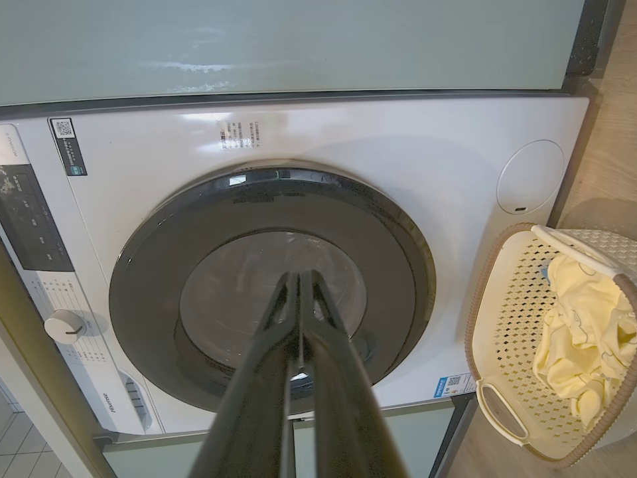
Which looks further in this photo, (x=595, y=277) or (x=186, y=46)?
(x=595, y=277)

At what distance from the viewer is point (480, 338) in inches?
22.45

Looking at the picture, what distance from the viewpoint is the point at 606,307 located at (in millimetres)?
389

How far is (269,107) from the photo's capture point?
14.90 inches

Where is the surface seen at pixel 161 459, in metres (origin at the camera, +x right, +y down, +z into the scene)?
(-0.333, 0.468, 0.663)

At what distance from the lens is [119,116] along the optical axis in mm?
351

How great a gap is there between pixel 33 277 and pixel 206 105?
1.129ft

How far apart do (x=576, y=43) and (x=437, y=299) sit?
0.410m

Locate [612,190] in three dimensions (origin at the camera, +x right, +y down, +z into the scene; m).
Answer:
(0.414, -0.069, 0.463)

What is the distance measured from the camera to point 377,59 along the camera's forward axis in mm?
377

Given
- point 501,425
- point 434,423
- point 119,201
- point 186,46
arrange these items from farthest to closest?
point 434,423 > point 501,425 > point 119,201 > point 186,46

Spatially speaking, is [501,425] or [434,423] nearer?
[501,425]

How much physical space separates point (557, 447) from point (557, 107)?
45.4cm

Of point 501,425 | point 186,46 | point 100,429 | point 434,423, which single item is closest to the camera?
point 186,46

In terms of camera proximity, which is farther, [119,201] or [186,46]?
[119,201]

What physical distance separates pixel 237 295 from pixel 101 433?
1.472 ft

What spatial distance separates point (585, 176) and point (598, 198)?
0.129 ft

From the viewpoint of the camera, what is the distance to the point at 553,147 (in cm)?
47.4

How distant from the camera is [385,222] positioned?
1.403ft

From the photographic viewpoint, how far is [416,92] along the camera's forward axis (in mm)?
412

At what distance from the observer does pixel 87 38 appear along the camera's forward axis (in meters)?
0.314

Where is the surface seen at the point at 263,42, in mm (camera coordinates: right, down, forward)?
(-60, -213, 348)

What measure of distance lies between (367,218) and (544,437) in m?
0.392
